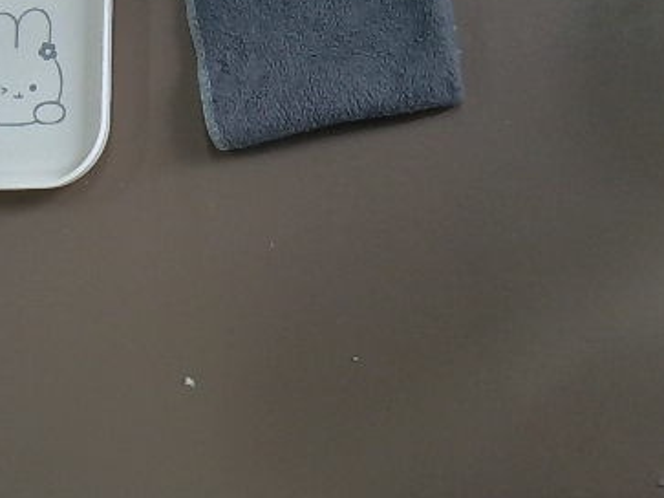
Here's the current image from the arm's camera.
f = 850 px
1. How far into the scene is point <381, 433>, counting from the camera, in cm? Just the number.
39.4
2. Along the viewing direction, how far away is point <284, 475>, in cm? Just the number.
40.1
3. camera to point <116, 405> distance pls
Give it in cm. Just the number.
42.0
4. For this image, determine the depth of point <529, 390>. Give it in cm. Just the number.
38.3
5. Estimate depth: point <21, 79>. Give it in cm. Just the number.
44.5
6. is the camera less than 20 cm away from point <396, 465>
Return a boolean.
false
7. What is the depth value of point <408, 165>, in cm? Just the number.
40.2
